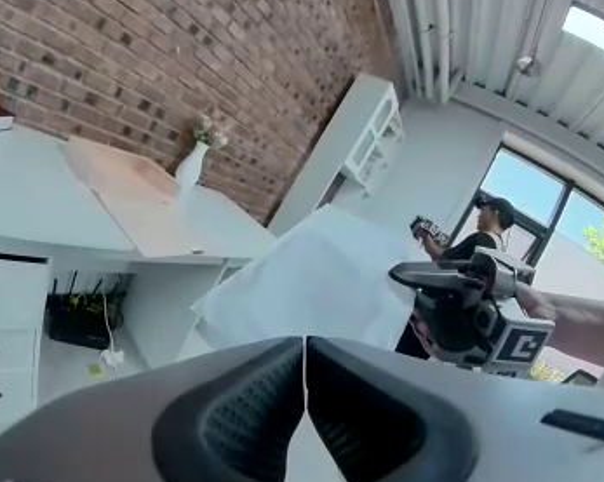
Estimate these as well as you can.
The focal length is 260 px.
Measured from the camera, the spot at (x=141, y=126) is 0.96 m away.
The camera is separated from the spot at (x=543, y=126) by 2.26 m.
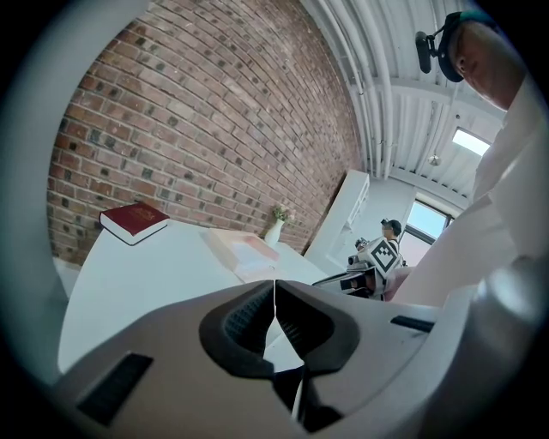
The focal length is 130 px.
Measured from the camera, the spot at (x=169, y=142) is 0.43 m away.
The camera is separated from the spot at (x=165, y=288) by 0.25 m.
